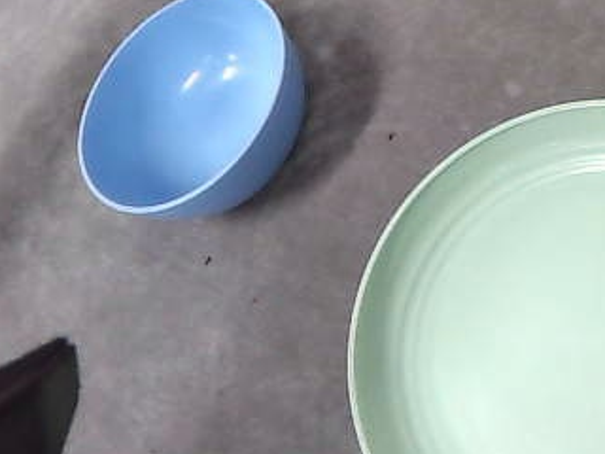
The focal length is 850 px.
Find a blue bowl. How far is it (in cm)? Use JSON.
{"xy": [191, 118], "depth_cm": 50.6}
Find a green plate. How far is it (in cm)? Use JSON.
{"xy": [549, 284], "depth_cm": 36.3}
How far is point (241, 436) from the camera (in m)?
0.404
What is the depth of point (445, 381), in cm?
36.3
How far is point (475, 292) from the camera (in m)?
0.374
